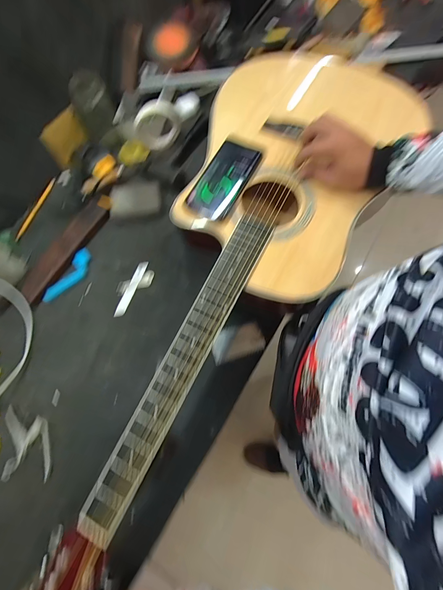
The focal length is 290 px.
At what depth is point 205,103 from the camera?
2.349 ft

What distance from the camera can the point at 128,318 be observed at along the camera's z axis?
0.535 metres

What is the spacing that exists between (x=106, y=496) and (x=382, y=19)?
1.194m

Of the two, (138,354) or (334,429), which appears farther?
(138,354)

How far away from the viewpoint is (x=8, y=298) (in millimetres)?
537

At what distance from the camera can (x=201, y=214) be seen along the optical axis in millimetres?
467

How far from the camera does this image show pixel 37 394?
493 millimetres

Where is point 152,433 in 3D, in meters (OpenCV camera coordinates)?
(-0.089, 0.180, 0.371)

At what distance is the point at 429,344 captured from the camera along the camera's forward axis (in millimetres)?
185

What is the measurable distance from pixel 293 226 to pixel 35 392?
1.702 feet

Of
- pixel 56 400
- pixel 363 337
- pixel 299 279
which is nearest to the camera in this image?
pixel 363 337

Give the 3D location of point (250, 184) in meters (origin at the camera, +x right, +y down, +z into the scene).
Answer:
(0.050, -0.188, 0.481)

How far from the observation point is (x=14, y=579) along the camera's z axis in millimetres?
434

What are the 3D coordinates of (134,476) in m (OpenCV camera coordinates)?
(-0.108, 0.227, 0.357)

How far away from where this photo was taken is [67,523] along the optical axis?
0.374m

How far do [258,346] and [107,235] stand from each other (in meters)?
0.373

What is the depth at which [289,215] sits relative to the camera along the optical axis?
0.571 meters

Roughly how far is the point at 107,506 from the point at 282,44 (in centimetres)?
100.0

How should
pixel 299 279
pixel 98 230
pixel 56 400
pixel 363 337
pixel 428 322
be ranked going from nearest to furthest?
pixel 428 322, pixel 363 337, pixel 299 279, pixel 56 400, pixel 98 230

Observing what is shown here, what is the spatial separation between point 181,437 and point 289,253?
0.352 metres

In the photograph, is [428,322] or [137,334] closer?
[428,322]

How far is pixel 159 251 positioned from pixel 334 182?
342mm
